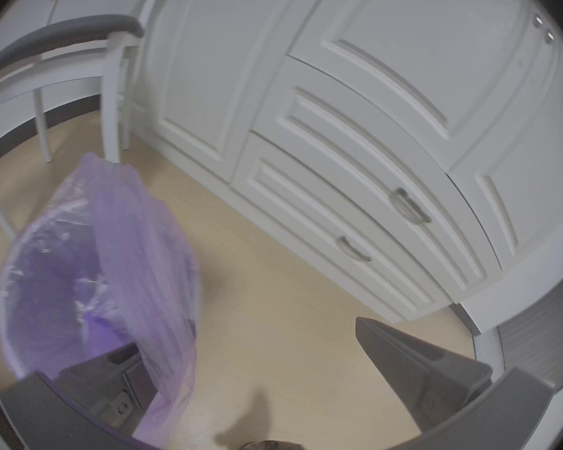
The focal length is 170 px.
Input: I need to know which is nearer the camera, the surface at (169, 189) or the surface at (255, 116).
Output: surface at (255, 116)
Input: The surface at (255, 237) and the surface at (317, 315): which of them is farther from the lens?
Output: surface at (255, 237)
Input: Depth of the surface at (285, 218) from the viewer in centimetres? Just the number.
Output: 49
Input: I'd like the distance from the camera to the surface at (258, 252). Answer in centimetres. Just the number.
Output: 51
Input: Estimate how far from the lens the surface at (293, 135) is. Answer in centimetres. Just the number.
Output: 36
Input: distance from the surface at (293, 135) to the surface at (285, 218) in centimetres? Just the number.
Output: 22
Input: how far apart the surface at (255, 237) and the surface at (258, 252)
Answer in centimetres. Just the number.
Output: 6
